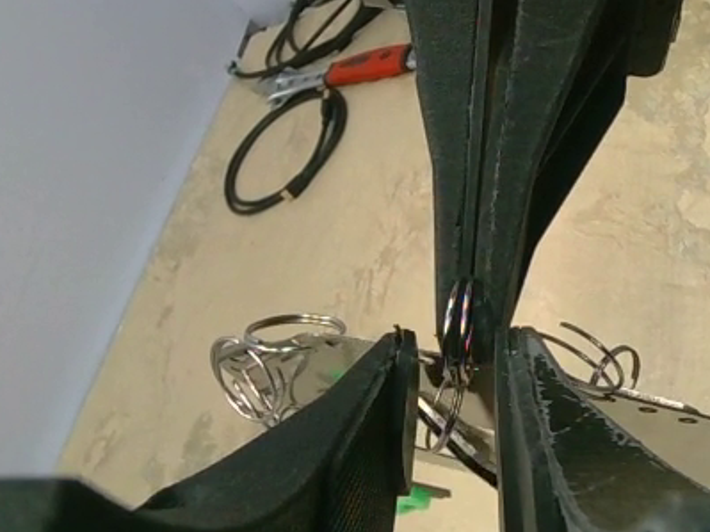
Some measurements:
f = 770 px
Input: Check whether the distance from the camera to the surface at (x=629, y=306) is below 83 centimetres.
Output: yes
Input: How far away from the viewer does the surface at (x=387, y=235) sit? In cm, please.
Output: 60.8 centimetres
Input: Tell me which of the surface at (x=613, y=77) and the surface at (x=477, y=123) is more distant from the lens.
Output: the surface at (x=613, y=77)
Input: Estimate the real-world distance between the surface at (x=477, y=123) and the surface at (x=701, y=305). In cm, please.
Output: 31.5 centimetres
